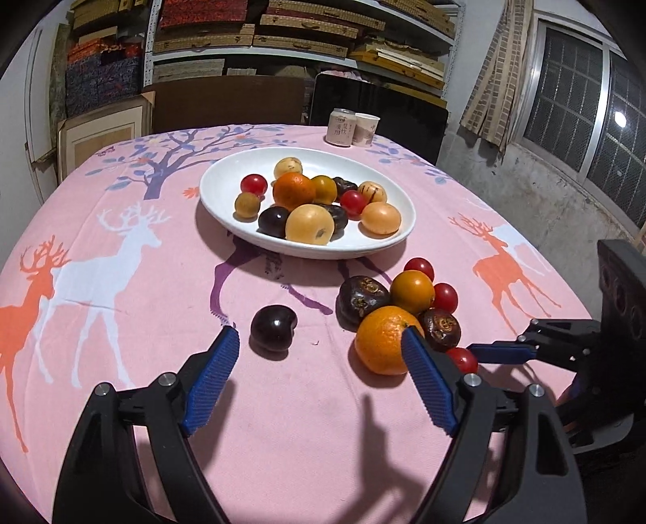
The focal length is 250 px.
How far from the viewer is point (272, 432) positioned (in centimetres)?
11.8

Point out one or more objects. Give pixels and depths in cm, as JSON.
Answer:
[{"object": "can", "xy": [340, 127], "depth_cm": 51.5}, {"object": "dark plum", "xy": [273, 327], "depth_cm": 14.8}, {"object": "white oval plate", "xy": [226, 173], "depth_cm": 29.0}, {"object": "paper cup", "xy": [366, 129], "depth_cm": 54.4}]

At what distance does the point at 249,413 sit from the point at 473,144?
1861 millimetres

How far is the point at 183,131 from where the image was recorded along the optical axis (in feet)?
1.630

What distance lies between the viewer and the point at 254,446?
109 millimetres

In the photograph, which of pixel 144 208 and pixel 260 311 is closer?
pixel 260 311

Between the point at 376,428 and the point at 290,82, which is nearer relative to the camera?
the point at 376,428

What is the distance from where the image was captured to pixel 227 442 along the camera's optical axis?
0.106m

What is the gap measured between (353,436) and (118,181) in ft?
1.453

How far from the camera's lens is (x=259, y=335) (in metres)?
0.149

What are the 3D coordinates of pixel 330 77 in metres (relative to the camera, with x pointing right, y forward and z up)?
(0.058, 1.030, 0.992)

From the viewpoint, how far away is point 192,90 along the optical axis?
911mm

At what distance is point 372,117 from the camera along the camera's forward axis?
0.552 metres

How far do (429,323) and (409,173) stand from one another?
1.332 ft

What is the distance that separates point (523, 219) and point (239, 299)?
5.263ft

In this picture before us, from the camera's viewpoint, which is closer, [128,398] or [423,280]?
[128,398]

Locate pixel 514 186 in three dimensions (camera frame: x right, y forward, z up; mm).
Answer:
(1188, 1111, 487)

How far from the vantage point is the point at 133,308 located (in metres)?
0.152
